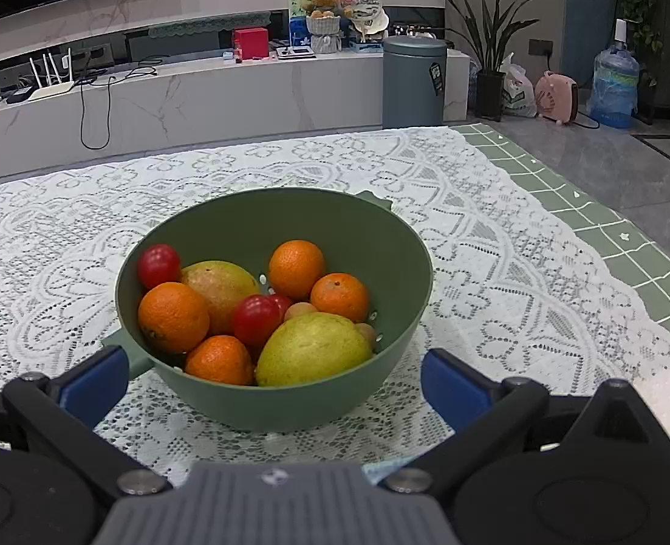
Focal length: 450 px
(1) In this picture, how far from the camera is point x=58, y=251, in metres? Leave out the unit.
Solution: 0.43
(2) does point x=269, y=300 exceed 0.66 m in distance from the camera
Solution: no
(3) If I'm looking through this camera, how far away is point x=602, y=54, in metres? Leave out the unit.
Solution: 1.89
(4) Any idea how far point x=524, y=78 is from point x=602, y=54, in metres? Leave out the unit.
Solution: 0.54
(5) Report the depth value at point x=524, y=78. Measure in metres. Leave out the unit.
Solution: 1.94
